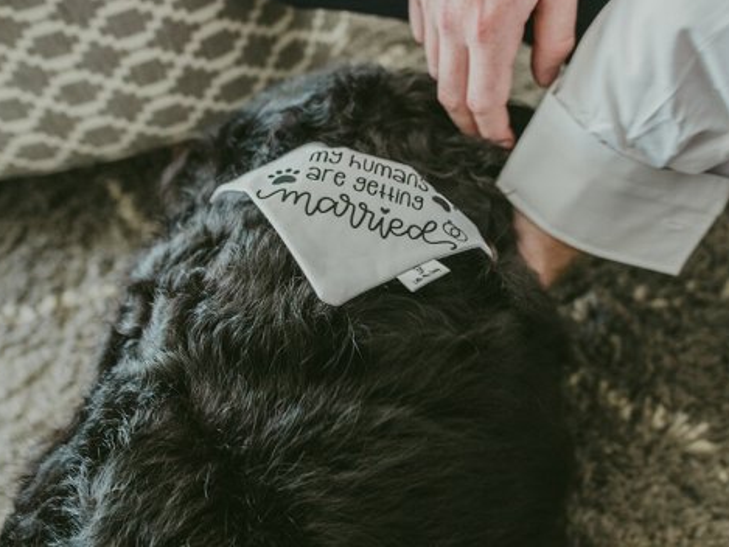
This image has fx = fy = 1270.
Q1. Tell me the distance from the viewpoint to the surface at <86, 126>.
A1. Around 98.2 centimeters.

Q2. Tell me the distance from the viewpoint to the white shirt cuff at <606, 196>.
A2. Around 79.2 centimeters.

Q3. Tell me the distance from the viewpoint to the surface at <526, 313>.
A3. Around 72.7 centimeters.

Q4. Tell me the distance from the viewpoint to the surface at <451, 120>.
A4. Around 80.3 centimeters.

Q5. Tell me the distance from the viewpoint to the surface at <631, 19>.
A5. Around 73.0 centimeters.

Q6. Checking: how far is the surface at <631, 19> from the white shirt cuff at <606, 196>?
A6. I'd say 11.7 centimeters.

